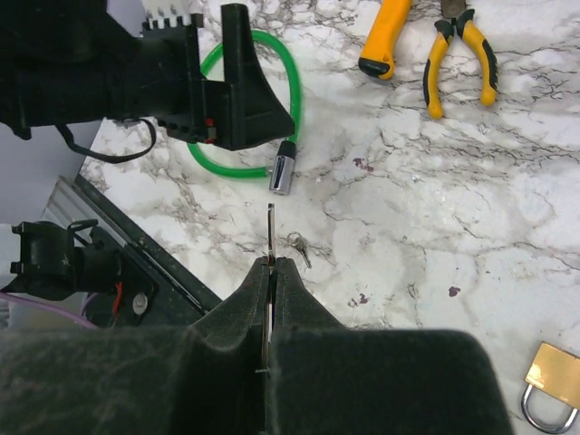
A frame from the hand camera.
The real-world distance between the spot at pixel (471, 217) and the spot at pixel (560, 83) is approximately 4.9 inches.
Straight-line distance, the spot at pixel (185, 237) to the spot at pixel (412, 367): 18.4 inches.
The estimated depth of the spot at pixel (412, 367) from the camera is 1.2 inches.
